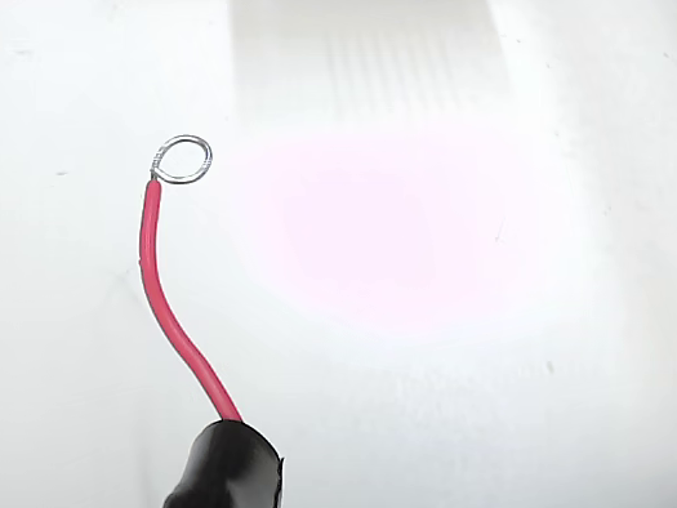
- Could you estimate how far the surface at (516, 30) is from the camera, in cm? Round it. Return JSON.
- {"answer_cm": 40}
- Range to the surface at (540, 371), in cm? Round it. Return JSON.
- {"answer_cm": 32}
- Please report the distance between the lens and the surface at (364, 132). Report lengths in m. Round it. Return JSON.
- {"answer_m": 0.36}
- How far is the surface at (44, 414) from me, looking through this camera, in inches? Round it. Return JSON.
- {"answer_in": 12}
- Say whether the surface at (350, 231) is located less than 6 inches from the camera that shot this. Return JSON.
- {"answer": false}
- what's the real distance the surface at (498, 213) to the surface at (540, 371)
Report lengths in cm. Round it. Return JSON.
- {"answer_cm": 7}
